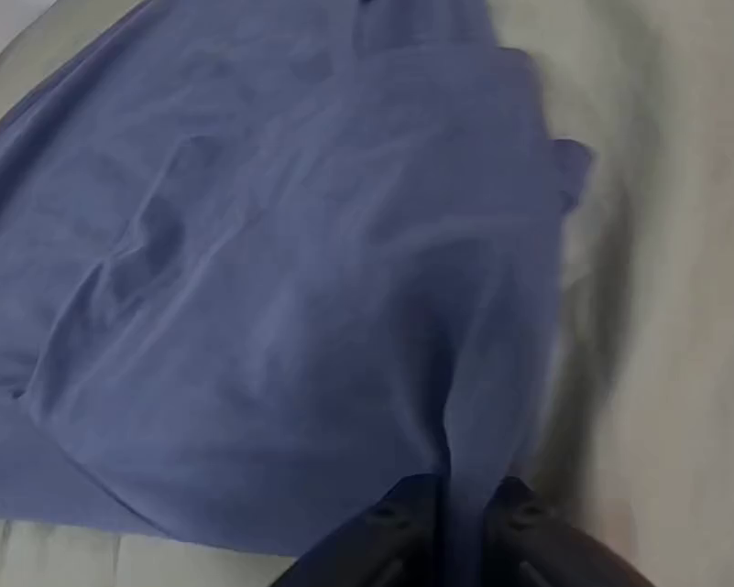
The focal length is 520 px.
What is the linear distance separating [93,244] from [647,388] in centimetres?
29.8

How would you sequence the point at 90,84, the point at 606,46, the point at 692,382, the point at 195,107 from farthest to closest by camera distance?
the point at 90,84 > the point at 195,107 > the point at 606,46 > the point at 692,382

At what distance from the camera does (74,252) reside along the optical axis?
0.297m

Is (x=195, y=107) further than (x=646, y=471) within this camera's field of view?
Yes

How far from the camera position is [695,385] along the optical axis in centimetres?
11.3

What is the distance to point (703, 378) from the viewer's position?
4.43 inches

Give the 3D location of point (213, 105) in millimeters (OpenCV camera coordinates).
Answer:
(-92, -107, 286)

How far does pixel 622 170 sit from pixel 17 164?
0.466 m

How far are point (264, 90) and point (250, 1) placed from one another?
0.106 meters

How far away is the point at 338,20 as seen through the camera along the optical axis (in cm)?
26.4

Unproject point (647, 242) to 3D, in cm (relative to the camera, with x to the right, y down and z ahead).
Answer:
(7.8, -1.4, 13.2)

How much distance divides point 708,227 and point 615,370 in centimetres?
5.0

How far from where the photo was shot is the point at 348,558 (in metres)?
0.076

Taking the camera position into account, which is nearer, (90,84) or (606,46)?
(606,46)

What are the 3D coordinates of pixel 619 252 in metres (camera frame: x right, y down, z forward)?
(0.072, -0.011, 0.136)

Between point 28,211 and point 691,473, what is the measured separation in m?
0.435

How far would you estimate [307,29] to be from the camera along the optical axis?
10.79 inches

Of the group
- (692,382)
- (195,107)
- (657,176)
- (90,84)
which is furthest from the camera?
(90,84)

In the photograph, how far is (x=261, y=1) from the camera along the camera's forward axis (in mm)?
313

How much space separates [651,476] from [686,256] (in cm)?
6.1

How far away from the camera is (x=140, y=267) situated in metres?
0.252

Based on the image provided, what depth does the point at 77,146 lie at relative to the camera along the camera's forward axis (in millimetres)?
351
